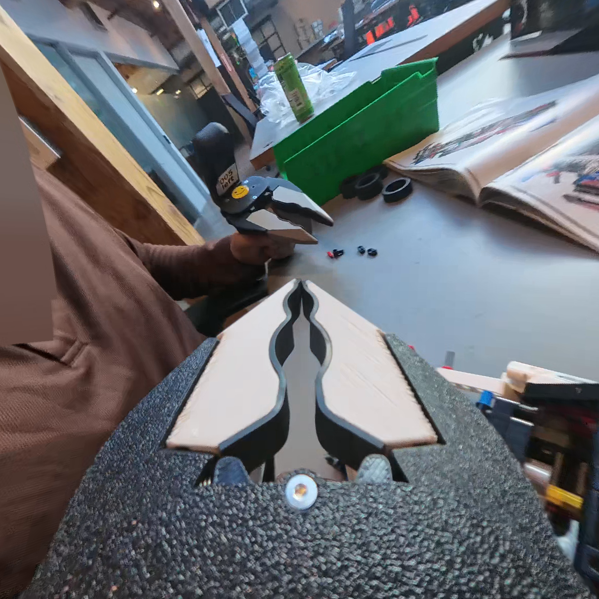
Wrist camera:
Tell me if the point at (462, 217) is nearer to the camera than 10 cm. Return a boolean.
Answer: false
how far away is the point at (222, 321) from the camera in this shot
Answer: 44.9 cm
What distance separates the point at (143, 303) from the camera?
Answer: 33.8 cm
